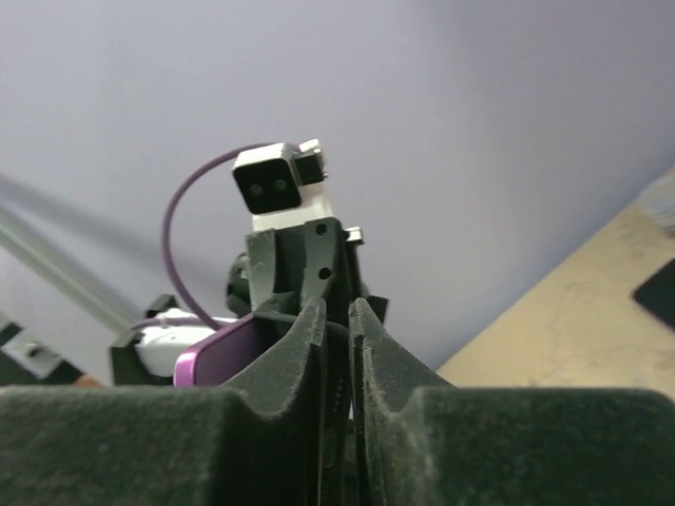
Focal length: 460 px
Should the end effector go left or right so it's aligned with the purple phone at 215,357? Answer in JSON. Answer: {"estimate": "left"}
